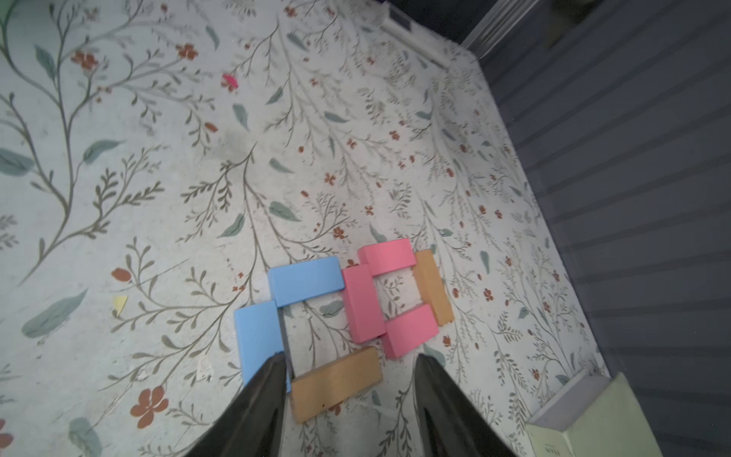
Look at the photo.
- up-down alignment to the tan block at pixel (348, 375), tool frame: Down by 10 cm
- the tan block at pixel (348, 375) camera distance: 21 cm
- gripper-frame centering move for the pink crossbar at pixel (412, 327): Right by 5 cm, down by 11 cm
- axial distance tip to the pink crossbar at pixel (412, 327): 12 cm
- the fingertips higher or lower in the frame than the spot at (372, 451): Higher
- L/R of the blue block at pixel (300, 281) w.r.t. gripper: Left
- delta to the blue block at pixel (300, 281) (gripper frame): Left by 5 cm, down by 5 cm, forward by 11 cm
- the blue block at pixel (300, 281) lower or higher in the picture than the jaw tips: Higher
